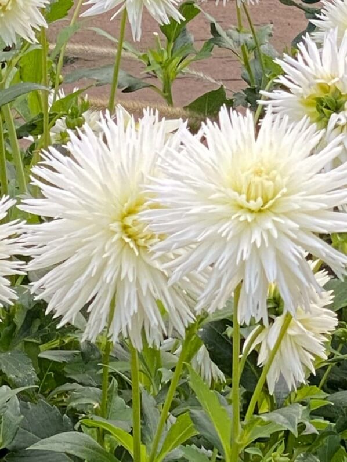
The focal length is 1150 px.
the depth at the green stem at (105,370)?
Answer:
About 90.9cm
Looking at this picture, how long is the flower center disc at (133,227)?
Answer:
About 3.0cm
